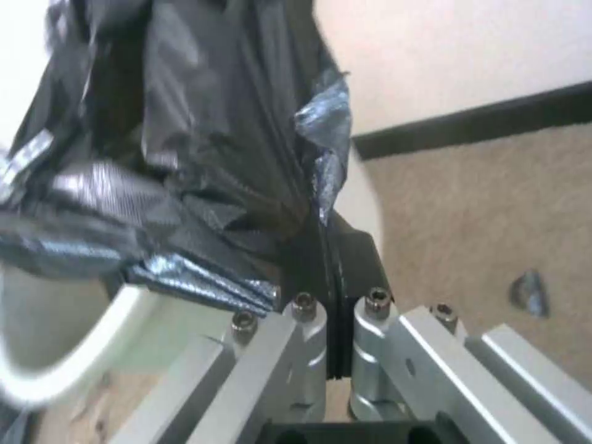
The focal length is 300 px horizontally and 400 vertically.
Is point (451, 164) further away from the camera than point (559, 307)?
yes
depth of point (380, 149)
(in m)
0.620 m from the camera.
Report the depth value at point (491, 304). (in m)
About 0.407 m from the camera.
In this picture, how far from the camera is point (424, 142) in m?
Somewhere near 0.567 m.
